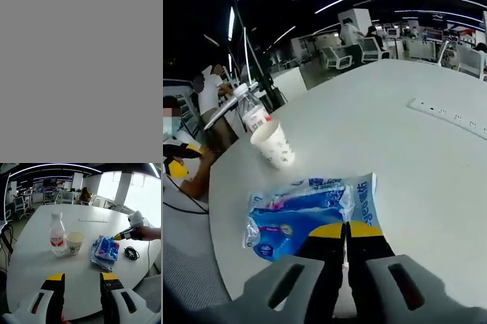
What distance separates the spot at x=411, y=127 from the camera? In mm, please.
~238 mm.
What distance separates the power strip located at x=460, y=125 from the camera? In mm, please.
~192 mm.
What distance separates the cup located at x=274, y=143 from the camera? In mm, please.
~228 mm.
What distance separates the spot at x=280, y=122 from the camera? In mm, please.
~435 mm.
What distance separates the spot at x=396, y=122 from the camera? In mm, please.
~260 mm.
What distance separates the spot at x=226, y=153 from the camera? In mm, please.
~457 mm.
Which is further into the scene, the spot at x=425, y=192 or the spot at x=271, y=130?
The spot at x=271, y=130.
